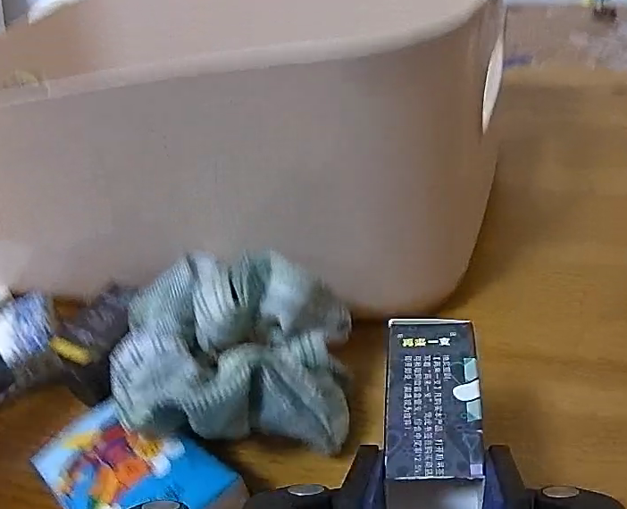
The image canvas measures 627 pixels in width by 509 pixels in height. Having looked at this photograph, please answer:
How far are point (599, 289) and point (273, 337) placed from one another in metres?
0.141

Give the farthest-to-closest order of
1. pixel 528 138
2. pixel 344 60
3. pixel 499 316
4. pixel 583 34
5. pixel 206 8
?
pixel 583 34
pixel 206 8
pixel 528 138
pixel 499 316
pixel 344 60

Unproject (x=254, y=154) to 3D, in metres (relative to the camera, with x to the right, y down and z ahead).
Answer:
(-0.020, -0.033, 0.223)

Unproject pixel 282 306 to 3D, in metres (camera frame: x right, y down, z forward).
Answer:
(-0.010, 0.016, 0.212)

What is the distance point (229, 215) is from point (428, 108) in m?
0.082

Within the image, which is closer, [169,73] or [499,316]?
[169,73]

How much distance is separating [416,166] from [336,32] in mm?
202

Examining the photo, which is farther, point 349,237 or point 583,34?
point 583,34

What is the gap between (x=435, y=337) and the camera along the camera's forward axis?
0.155 metres

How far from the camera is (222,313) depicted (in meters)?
0.217

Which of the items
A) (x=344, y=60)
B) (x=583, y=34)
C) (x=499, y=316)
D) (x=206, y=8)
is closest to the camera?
(x=344, y=60)

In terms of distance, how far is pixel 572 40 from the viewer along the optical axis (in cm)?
51.4

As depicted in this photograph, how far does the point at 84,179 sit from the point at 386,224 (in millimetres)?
121

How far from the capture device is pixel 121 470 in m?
0.206

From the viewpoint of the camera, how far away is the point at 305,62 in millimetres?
196

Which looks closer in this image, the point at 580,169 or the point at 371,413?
the point at 371,413

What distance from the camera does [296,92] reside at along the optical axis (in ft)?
0.668

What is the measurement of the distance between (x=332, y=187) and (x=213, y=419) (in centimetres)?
8.5

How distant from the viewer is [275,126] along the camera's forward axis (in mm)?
214

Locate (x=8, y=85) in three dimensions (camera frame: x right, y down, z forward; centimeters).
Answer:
(-19.9, -11.0, 39.0)

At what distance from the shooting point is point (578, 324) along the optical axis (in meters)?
0.248

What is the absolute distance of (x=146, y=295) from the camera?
0.809 ft

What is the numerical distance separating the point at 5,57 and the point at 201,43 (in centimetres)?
13.1
